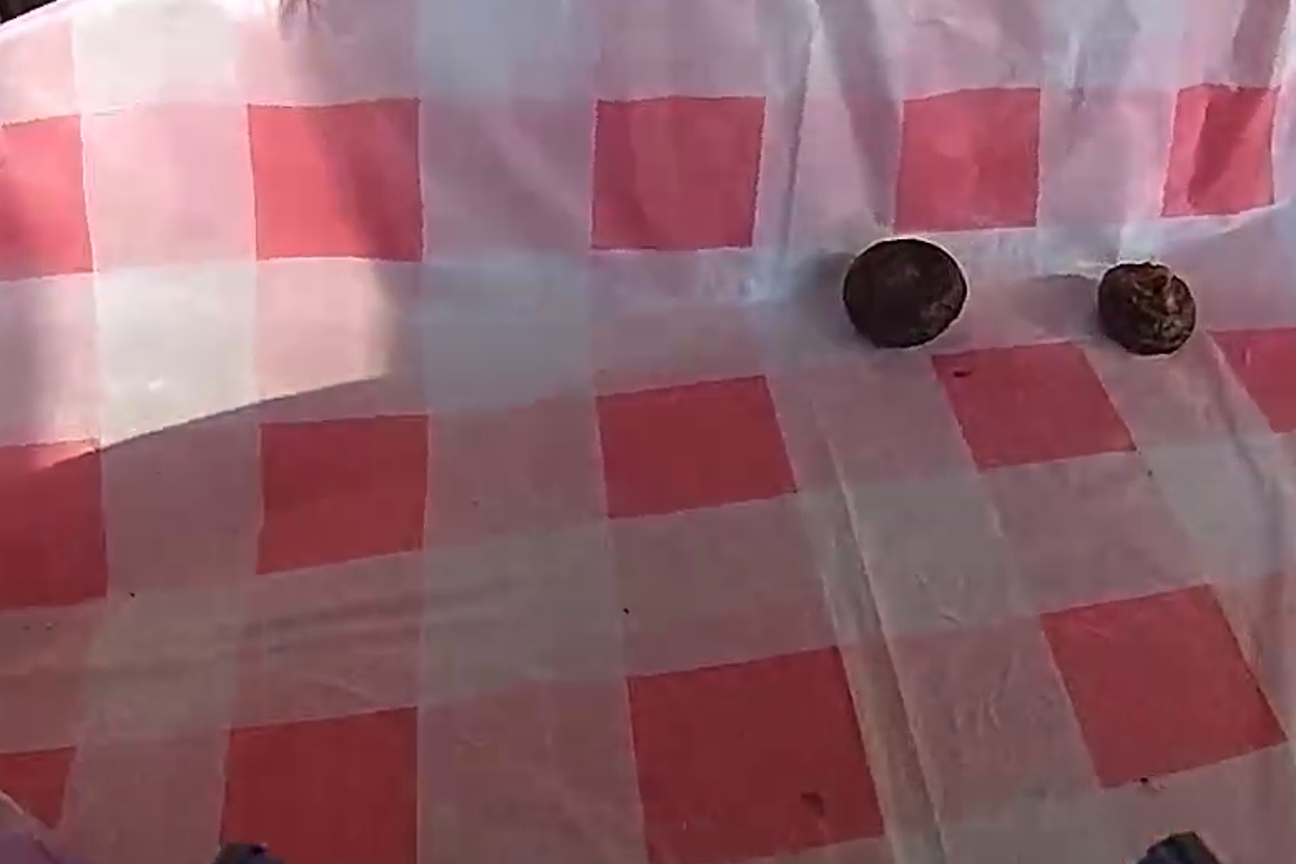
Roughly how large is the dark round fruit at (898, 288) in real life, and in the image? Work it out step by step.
Actual size ~ 3.8 cm
Edges: (863, 253), (942, 332)
Size in the image = sqrt((942 - 863)**2 + (332 - 253)**2) = 112 px
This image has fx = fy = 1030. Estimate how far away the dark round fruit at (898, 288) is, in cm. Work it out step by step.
Distance from the camera = focal length * actual size / size in the image = 1030 * 3.8 / 112 = 34.9 cm
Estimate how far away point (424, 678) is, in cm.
27.2
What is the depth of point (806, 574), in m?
0.29
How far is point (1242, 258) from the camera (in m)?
0.36
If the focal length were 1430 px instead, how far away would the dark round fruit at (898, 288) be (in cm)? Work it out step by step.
Distance from the camera = focal length * actual size / size in the image = 1430 * 3.8 / 112 = 48.5 cm
